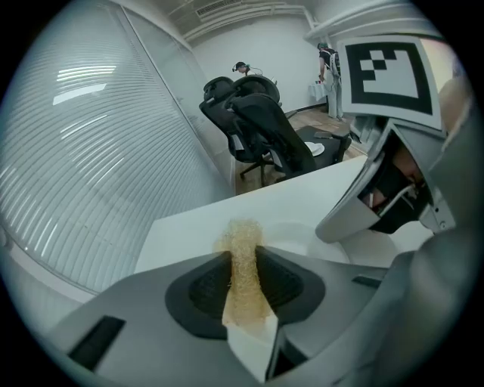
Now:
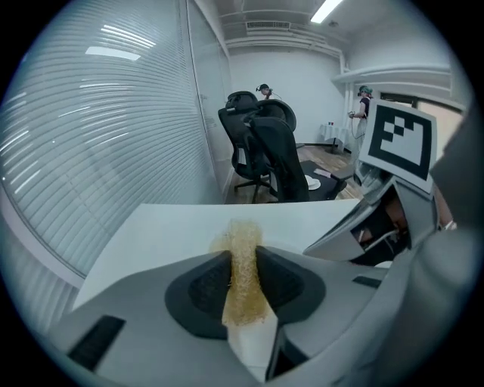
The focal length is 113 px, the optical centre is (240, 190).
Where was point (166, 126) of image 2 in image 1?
[154, 139]
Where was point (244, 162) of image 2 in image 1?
[242, 148]
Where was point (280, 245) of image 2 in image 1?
[290, 222]
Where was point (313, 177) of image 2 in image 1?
[315, 142]
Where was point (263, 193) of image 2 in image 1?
[270, 172]
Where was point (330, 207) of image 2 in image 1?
[337, 171]
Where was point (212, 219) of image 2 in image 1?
[221, 214]
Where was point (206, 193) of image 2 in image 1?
[215, 188]
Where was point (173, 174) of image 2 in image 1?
[177, 181]
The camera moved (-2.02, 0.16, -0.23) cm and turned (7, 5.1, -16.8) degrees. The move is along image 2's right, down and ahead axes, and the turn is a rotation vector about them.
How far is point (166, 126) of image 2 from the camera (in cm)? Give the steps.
Same point in image 1: (154, 139)
Lens distortion: too large to triangulate
Depth by eye ≈ 46.8 cm
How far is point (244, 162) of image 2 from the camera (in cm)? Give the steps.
Same point in image 1: (242, 148)
Lens distortion: small
With the camera's turn undone = (242, 148) rotated by (-7, -5.1, 16.8) degrees = (242, 164)
Parallax in x = 242 − 244 = -2 px, too small to triangulate
Depth by eye ≈ 106.7 cm
